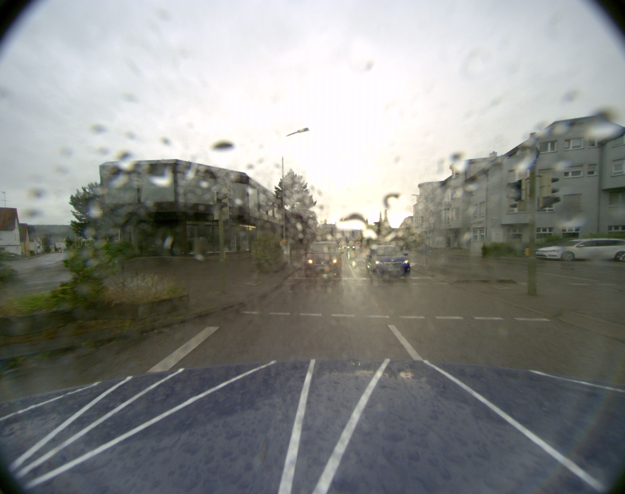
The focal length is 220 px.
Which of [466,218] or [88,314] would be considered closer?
[88,314]

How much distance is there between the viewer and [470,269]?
12.6 metres

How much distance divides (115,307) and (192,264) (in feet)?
38.2

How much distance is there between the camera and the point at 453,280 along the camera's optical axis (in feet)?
27.1

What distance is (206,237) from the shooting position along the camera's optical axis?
3596cm

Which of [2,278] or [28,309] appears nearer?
[28,309]

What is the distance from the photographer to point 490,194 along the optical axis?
79.1ft

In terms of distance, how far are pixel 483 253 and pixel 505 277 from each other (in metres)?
12.8

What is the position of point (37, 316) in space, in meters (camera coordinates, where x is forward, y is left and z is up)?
(3.97, 5.00, -1.20)

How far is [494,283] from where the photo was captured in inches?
299

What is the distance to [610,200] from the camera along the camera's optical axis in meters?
24.6

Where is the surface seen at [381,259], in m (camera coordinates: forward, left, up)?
(9.97, -3.08, -0.44)

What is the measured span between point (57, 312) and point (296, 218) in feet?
105

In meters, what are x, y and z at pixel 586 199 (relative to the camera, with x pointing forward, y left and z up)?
(21.69, -26.97, 4.95)

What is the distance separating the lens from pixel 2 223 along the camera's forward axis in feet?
159

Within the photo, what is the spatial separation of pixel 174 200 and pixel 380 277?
14905mm

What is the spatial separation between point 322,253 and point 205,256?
1044 centimetres

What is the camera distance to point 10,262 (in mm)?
8388

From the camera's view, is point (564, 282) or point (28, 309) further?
point (564, 282)

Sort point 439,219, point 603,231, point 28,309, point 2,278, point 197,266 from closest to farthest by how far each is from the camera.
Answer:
point 28,309, point 2,278, point 197,266, point 603,231, point 439,219

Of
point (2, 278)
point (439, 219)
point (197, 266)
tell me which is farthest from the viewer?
point (439, 219)

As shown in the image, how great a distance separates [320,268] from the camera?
9.80 meters

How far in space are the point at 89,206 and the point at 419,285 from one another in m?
31.9
